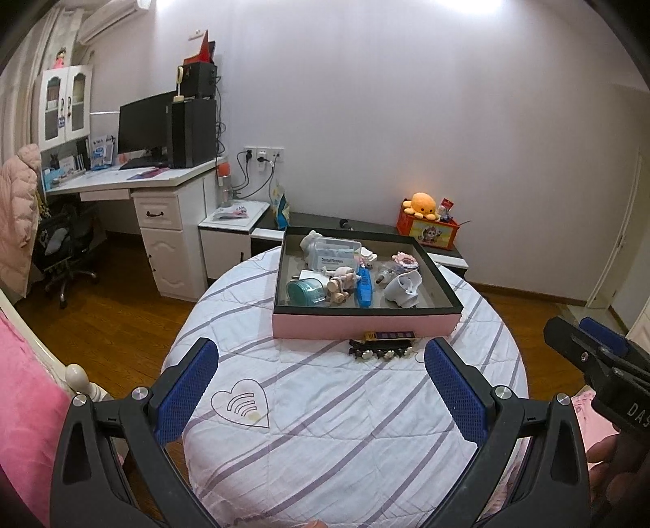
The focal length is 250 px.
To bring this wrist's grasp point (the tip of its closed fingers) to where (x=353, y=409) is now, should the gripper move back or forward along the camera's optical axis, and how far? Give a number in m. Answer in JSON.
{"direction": "forward", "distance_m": 0.120}

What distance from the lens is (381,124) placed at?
1.197 m

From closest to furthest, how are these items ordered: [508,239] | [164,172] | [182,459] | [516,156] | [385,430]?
1. [385,430]
2. [182,459]
3. [164,172]
4. [516,156]
5. [508,239]

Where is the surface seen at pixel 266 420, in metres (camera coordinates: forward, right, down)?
(0.228, -0.056, 0.163)

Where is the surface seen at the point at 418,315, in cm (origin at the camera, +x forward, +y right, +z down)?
(32.8, 13.9, 6.8)

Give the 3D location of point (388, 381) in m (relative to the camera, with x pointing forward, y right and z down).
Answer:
(0.286, 0.088, 0.145)

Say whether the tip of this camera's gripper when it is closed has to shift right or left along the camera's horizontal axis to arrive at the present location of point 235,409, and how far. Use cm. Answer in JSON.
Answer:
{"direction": "left", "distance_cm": 9.2}

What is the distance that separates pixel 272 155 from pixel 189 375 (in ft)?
4.798

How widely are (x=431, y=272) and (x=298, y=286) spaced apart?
255 millimetres

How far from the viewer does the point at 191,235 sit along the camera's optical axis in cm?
115.9

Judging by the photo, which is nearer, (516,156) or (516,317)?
(516,156)

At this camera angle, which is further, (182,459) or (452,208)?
(452,208)

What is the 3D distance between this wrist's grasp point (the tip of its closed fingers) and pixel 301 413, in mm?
167

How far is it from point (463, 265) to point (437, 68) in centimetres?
113.8

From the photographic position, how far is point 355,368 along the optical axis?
30.0 cm

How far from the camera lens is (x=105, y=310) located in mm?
1115

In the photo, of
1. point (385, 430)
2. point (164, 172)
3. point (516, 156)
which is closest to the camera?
point (385, 430)

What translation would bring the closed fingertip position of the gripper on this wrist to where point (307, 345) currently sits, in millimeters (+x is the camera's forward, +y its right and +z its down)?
(195, -15, 70)

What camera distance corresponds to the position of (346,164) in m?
1.344

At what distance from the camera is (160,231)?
1062 mm

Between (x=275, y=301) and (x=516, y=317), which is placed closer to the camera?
(x=275, y=301)

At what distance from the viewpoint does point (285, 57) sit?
1.016 metres

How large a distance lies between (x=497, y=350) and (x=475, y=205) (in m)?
1.378

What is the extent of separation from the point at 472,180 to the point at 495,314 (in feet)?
4.093

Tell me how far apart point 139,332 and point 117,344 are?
6.12 inches

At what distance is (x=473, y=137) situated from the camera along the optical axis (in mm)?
1141

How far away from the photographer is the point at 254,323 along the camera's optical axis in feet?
1.137
